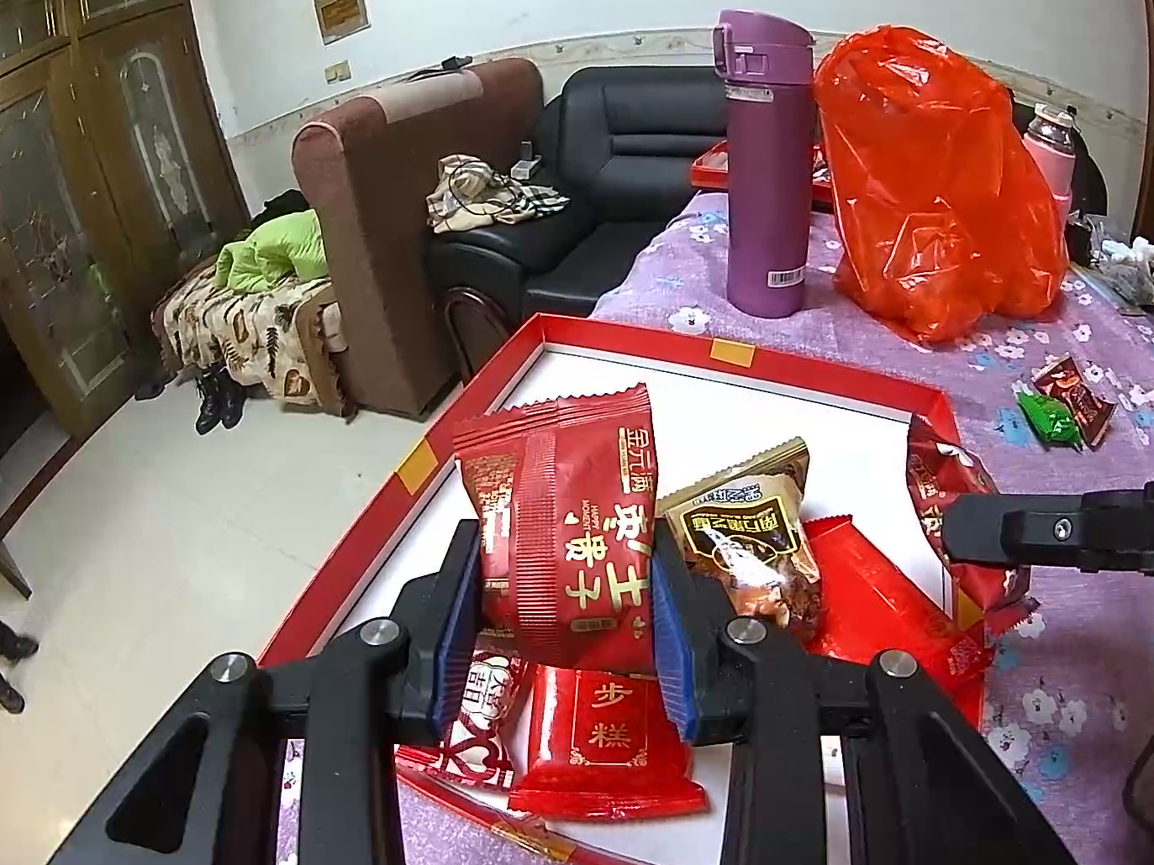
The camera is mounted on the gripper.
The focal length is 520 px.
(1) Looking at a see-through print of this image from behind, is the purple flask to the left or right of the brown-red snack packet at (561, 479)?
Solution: left
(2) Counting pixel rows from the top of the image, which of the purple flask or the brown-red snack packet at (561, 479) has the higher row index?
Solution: the brown-red snack packet
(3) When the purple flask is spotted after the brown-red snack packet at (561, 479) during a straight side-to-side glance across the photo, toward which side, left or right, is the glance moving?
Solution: right
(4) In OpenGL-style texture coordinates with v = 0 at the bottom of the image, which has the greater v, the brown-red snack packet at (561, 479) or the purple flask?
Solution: the purple flask
